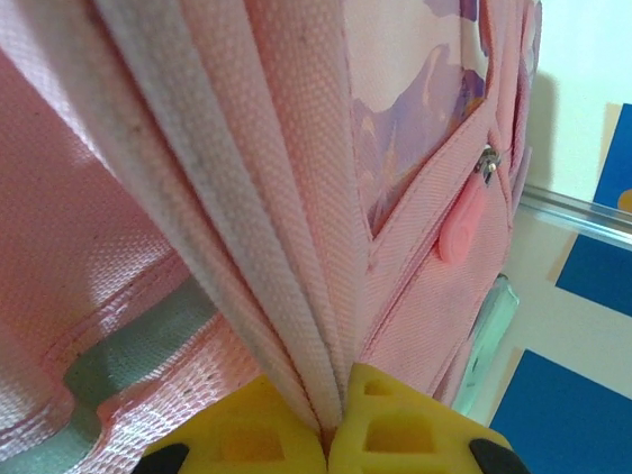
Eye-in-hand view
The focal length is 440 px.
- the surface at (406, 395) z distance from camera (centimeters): 7.8
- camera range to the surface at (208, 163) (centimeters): 5.5
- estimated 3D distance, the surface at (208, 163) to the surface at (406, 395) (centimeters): 5.3
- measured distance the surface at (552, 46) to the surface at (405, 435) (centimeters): 48.6
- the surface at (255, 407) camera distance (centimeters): 7.5
